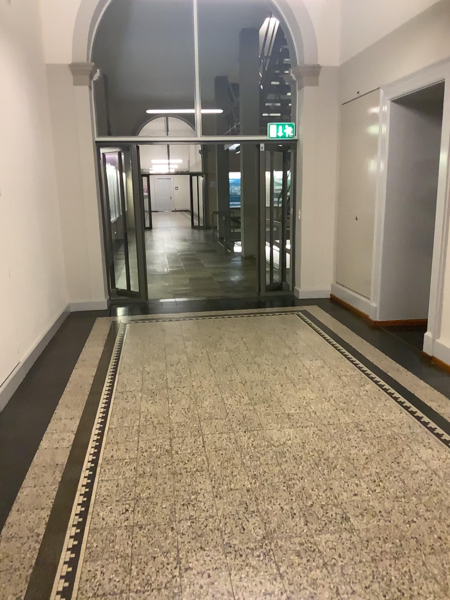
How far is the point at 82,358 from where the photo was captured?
4555 millimetres

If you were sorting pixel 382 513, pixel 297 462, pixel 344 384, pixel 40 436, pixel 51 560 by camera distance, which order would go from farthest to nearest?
pixel 344 384, pixel 40 436, pixel 297 462, pixel 382 513, pixel 51 560

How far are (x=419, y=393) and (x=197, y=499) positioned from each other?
6.54ft

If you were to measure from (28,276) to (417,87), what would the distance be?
391 centimetres

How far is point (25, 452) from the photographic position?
296 centimetres

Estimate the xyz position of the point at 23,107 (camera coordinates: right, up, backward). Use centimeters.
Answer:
(-178, 165, -443)

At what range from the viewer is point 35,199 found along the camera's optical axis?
4.74 meters

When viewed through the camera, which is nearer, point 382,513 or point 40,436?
point 382,513

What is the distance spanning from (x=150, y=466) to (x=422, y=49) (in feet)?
13.5

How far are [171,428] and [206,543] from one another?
109 centimetres

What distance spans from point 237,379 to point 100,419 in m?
1.16

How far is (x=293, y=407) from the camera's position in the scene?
11.5 feet

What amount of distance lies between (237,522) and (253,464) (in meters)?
0.51

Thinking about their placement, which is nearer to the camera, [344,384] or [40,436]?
[40,436]

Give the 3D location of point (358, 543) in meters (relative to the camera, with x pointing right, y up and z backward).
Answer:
(0.59, -1.09, -2.17)

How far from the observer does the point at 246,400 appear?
363 centimetres

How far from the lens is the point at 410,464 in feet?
9.08

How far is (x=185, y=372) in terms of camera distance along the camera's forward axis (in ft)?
13.8

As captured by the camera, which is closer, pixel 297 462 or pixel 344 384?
pixel 297 462

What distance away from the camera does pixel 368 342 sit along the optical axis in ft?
16.3

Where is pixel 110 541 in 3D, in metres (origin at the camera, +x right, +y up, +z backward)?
(-0.50, -1.10, -2.21)

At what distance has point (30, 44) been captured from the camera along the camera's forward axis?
479 centimetres

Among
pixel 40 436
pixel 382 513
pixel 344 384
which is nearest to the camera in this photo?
pixel 382 513
